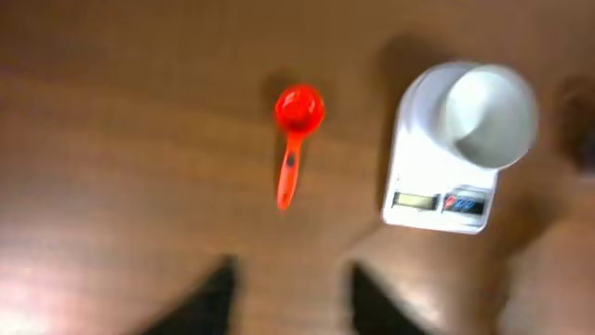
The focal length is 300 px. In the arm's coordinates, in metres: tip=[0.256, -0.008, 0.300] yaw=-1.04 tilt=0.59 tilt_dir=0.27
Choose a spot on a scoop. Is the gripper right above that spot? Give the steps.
Scoop: at (295, 140)
Going straight down, the gripper lands at: (257, 218)
Offset right in the image ≈ 0.047 m
Offset up in the image ≈ 0.104 m
Image right, in the arm's axes = (cos(yaw), sin(yaw)) = (cos(-1.04), sin(-1.04)) = (0.506, -0.862)
Image up, in the arm's axes = (-sin(yaw), cos(yaw)) = (0.862, 0.506)
Move = offset right × image right + offset up × image up = 0.047 × (0.506, -0.862) + 0.104 × (0.862, 0.506) = (0.113, 0.012) m
New position = tip + move = (0.256, -0.008) + (0.113, 0.012) = (0.369, 0.004) m
Distance to move = √(0.113² + 0.012²) = 0.114 m
Lined up (within 0.02 m)? 0.114 ≥ 0.02, so no
